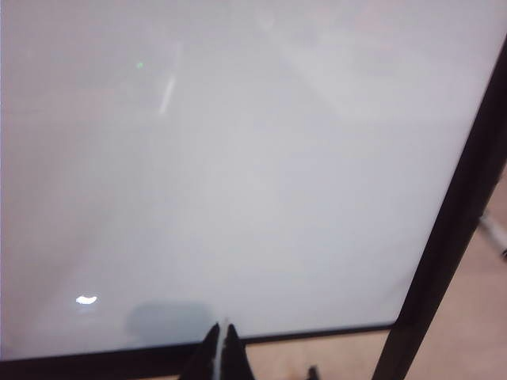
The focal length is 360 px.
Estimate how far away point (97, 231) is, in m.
0.321
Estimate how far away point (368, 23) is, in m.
0.255
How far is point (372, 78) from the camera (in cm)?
27.7
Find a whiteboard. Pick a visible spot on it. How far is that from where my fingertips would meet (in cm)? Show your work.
Where the fingertips would meet: at (224, 329), depth ≈ 9.6 cm
Whiteboard: at (237, 157), depth ≈ 29.9 cm
Ahead = object depth − fingertip depth = 29.9 − 9.6 = 20.3 cm
Right of the fingertips ≈ -0.8 cm
Down from the fingertips ≈ -6.3 cm
Straight-line distance = √(ahead² + right² + down²) = √(20.3² + (-0.8)² + (-6.3)²) = 21.3 cm
